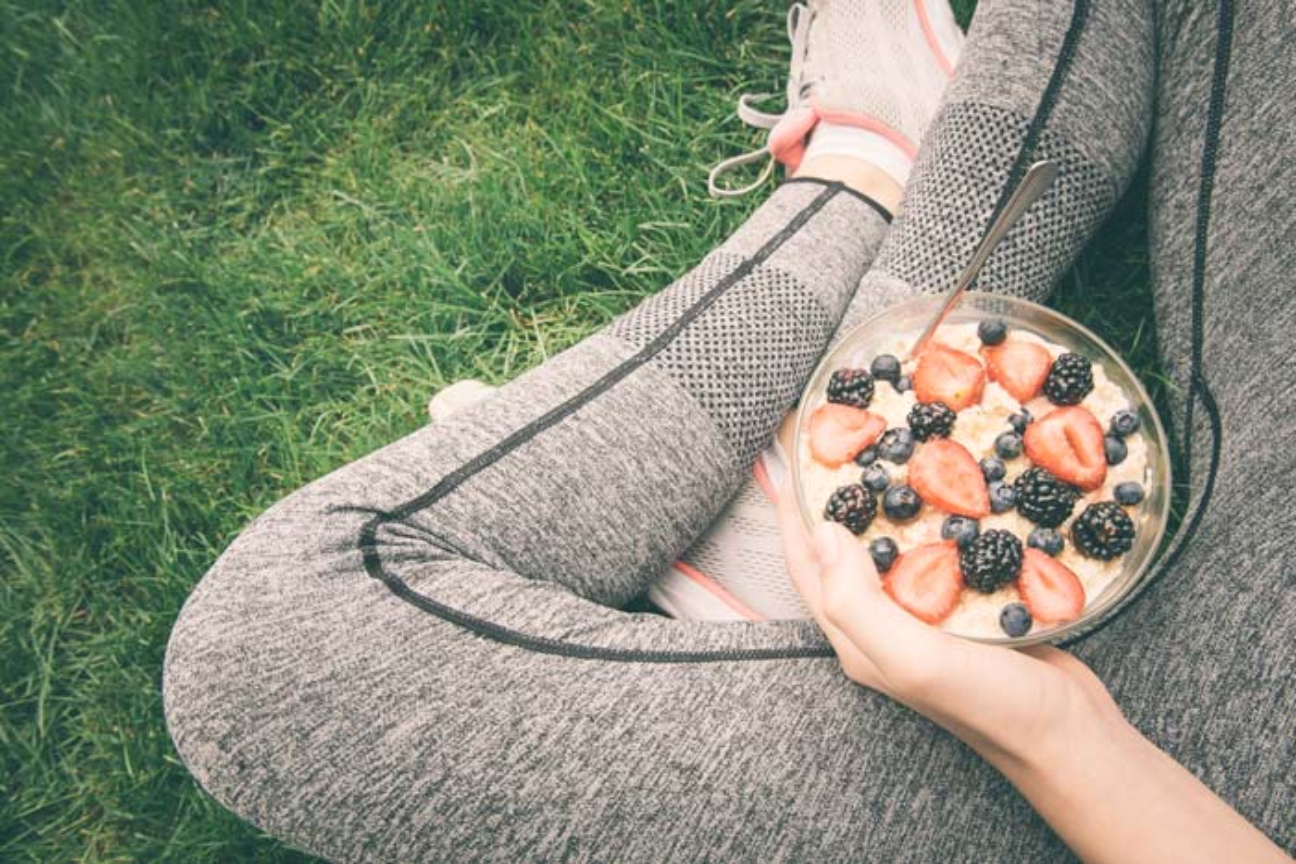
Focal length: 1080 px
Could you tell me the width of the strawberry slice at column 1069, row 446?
Looks like 0.027 m.
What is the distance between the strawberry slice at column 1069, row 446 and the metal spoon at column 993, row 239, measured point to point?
I'd say 0.088 m.
